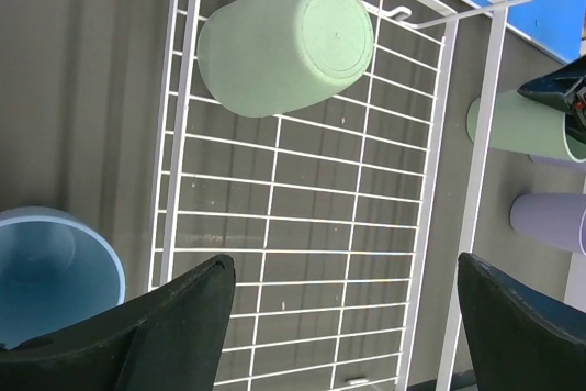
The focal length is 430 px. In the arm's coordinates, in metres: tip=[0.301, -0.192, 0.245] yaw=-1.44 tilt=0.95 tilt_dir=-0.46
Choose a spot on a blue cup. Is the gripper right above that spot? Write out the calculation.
Blue cup: at (54, 274)
Where the gripper would land: (166, 206)
Gap right in the image ≈ -0.077 m
Gap up in the image ≈ -0.040 m
Image right, in the arm's axes = (cos(yaw), sin(yaw)) = (cos(-1.44), sin(-1.44)) = (0.130, -0.991)
Image up, in the arm's axes = (-sin(yaw), cos(yaw)) = (0.991, 0.130)
Move = gap right · image right + gap up · image up = -0.077 · (0.130, -0.991) + (-0.040) · (0.991, 0.130) = (-0.050, 0.071) m
Target = tip + move = (0.301, -0.192) + (-0.050, 0.071) = (0.251, -0.121) m
Distance to move = √((-0.050)² + 0.071²) = 0.087 m
Lined up (within 0.02 m)? 0.087 ≥ 0.02, so no
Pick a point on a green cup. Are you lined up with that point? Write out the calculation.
Green cup: at (527, 126)
Where the gripper would land: (166, 206)
Gap right in the image ≈ 0.346 m
Gap up in the image ≈ 0.067 m
Image right, in the arm's axes = (cos(yaw), sin(yaw)) = (cos(-1.44), sin(-1.44)) = (0.130, -0.991)
Image up, in the arm's axes = (-sin(yaw), cos(yaw)) = (0.991, 0.130)
Move = gap right · image right + gap up · image up = 0.346 · (0.130, -0.991) + 0.067 · (0.991, 0.130) = (0.111, -0.334) m
Target = tip + move = (0.301, -0.192) + (0.111, -0.334) = (0.412, -0.526) m
Distance to move = √(0.111² + (-0.334)²) = 0.352 m
Lined up (within 0.02 m)? 0.352 ≥ 0.02, so no
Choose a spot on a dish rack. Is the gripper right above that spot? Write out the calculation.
Dish rack: at (315, 194)
Where the gripper would land: (166, 206)
Gap right in the image ≈ 0.135 m
Gap up in the image ≈ 0.001 m
Image right, in the arm's axes = (cos(yaw), sin(yaw)) = (cos(-1.44), sin(-1.44)) = (0.130, -0.991)
Image up, in the arm's axes = (-sin(yaw), cos(yaw)) = (0.991, 0.130)
Move = gap right · image right + gap up · image up = 0.135 · (0.130, -0.991) + 0.001 · (0.991, 0.130) = (0.019, -0.134) m
Target = tip + move = (0.301, -0.192) + (0.019, -0.134) = (0.320, -0.326) m
Distance to move = √(0.019² + (-0.134)²) = 0.135 m
Lined up (within 0.02 m)? 0.135 ≥ 0.02, so no
